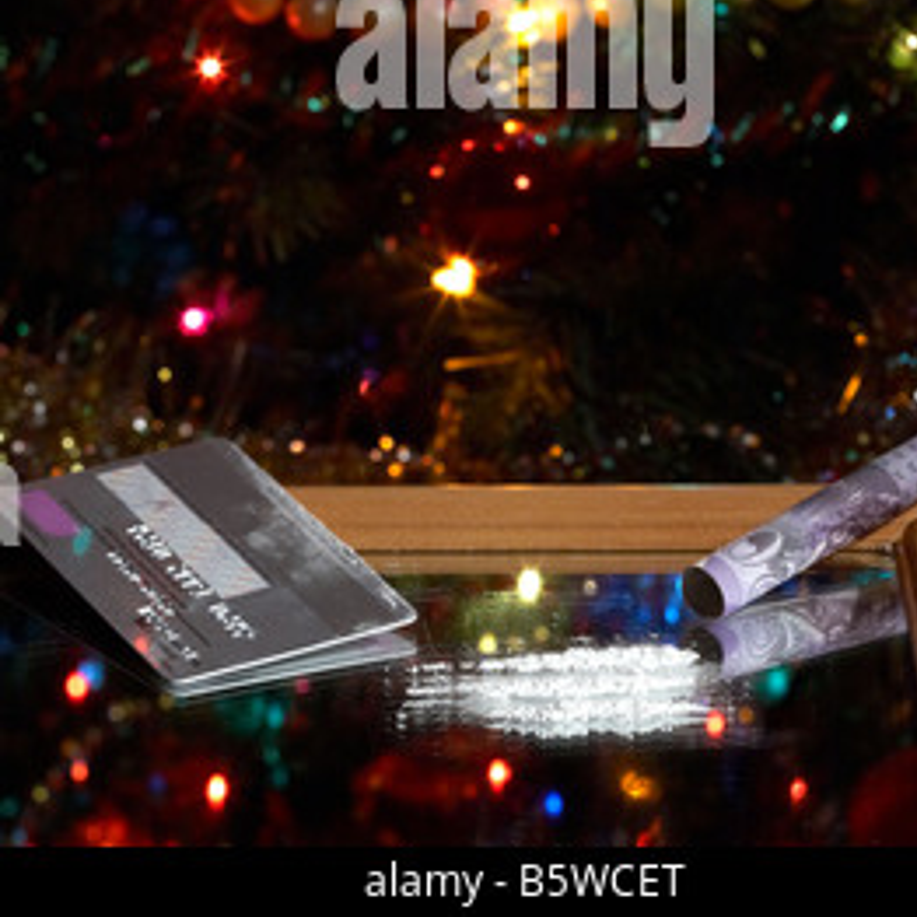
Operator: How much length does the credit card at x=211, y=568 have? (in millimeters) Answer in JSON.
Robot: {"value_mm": 83}
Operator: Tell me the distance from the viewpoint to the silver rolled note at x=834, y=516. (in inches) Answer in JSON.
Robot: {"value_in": 27.2}
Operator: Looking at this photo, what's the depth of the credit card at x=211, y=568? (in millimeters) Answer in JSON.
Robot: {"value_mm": 667}
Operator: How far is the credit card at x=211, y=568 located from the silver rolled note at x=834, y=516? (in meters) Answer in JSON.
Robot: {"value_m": 0.128}
